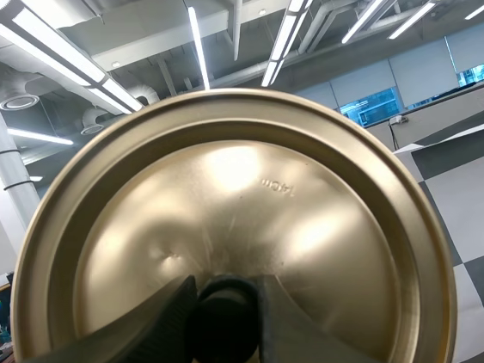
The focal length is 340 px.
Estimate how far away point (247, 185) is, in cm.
14.7
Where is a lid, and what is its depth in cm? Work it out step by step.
Pixel: (248, 183)
Endpoints: (37, 212), (448, 261)
Apparent size = √((448 − 37)² + (261 − 212)²) = 414 px
Physical size ≈ 17.2 cm
Depth = focal length × physical size ÷ apparent size = 340 × 17.2 ÷ 414 = 14.1 cm
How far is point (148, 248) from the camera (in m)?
0.146
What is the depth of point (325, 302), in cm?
14.1
